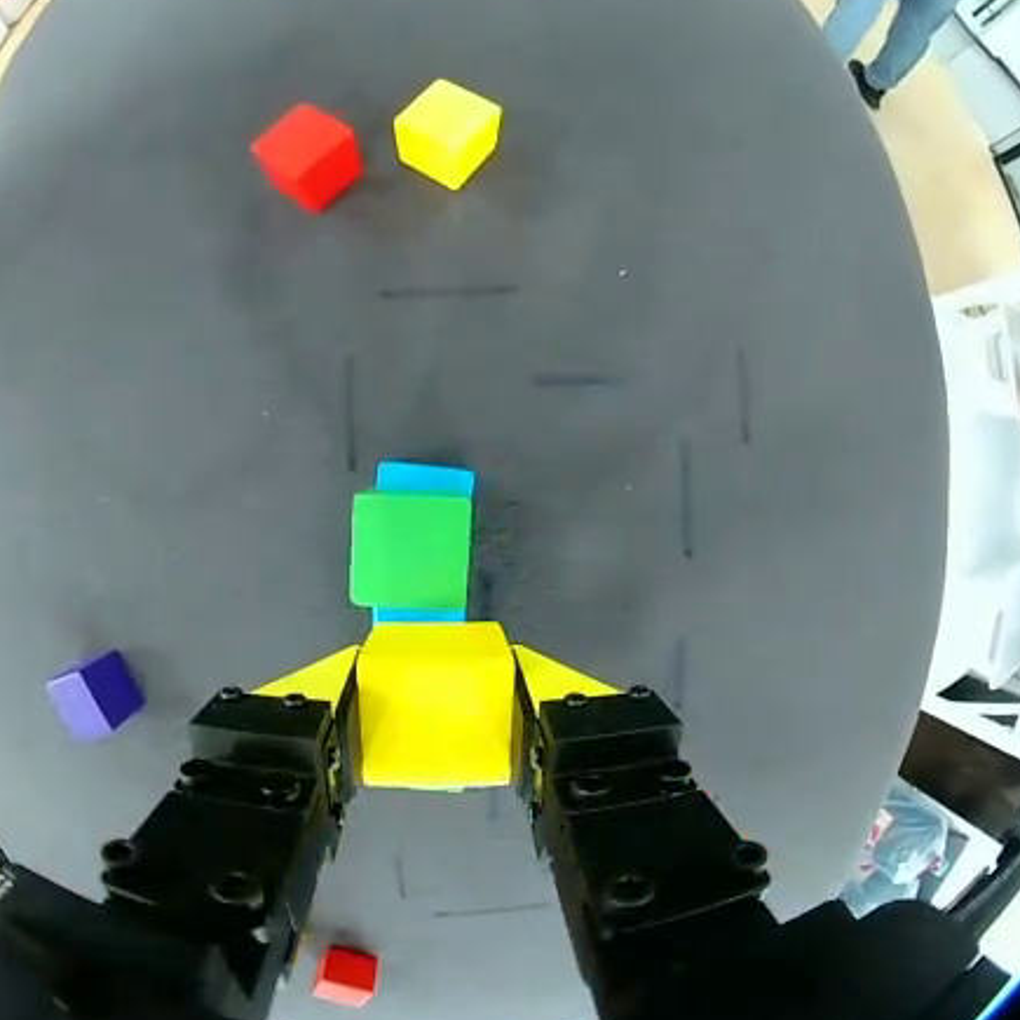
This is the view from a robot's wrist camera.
(1) Turn this picture upside down. Is the purple cube at x=97, y=695 then on the left or right of the yellow cube at x=446, y=127?
Solution: right
(2) If the image were flipped only top to bottom, which side of the purple cube at x=97, y=695 would the red cube at x=306, y=151 be on, right or left?
Solution: right
